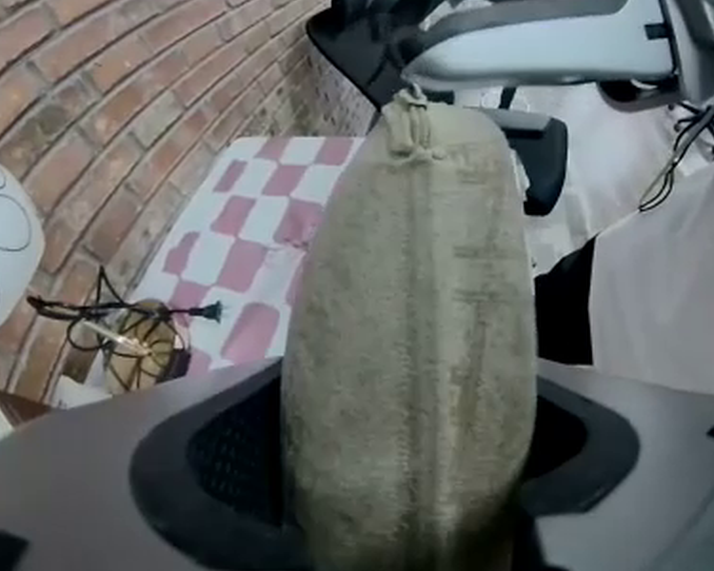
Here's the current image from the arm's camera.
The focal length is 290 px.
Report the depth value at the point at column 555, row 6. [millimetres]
45 millimetres
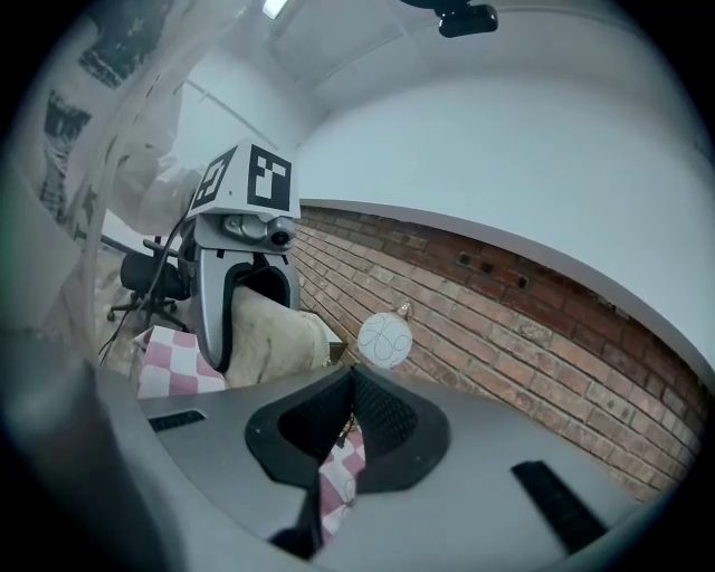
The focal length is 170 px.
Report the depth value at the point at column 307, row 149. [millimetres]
1627 millimetres
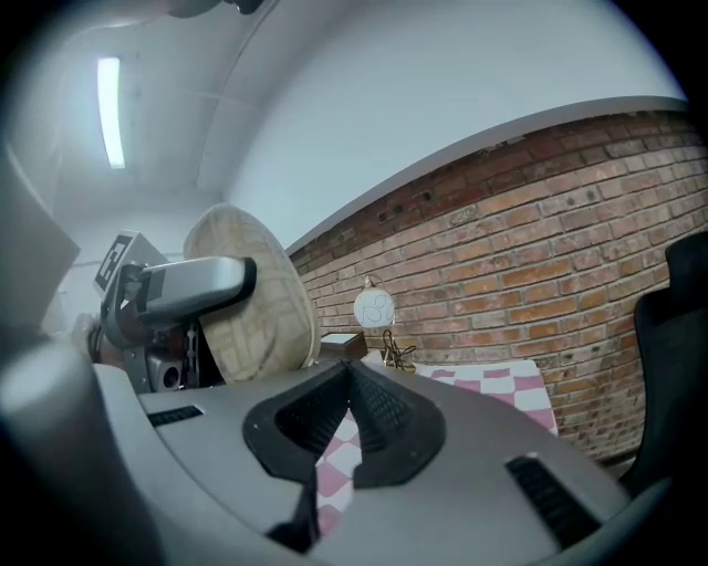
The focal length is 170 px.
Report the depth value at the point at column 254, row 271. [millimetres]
90 millimetres
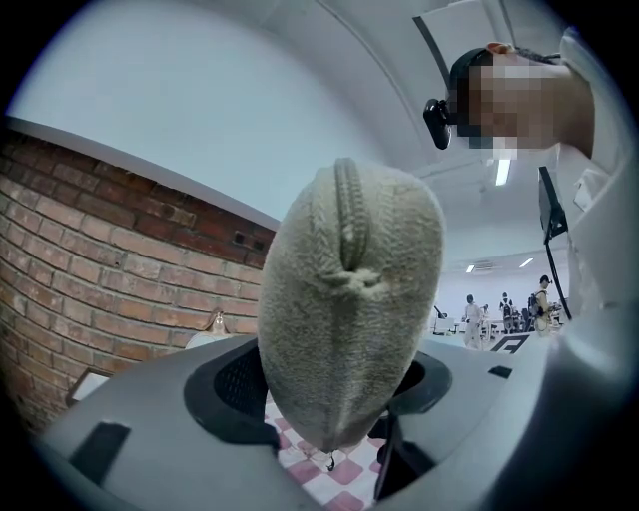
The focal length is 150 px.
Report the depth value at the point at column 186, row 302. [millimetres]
349 millimetres
